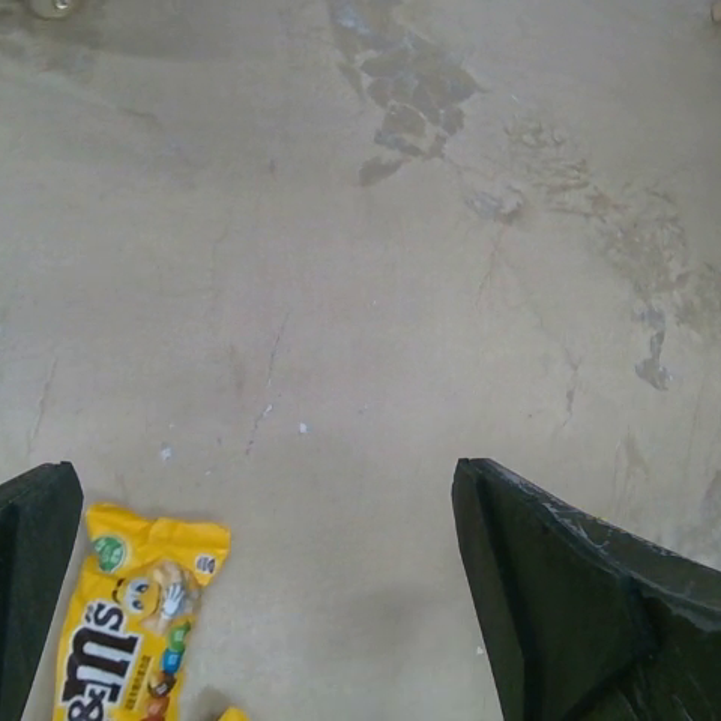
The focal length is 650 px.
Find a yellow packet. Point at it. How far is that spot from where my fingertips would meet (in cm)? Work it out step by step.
Where the fingertips would meet: at (267, 476), depth ≈ 14.8 cm
Yellow packet: at (156, 559), depth ≈ 27.1 cm
Ahead = object depth - fingertip depth = 27.1 - 14.8 = 12.3 cm
Right of the fingertips ≈ -5.3 cm
Down from the fingertips ≈ 5.6 cm
Total distance = √(ahead² + right² + down²) = √(12.3² + (-5.3)² + 5.6²) = 14.5 cm
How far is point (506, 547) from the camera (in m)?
0.116
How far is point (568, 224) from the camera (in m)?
0.424
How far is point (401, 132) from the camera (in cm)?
37.5
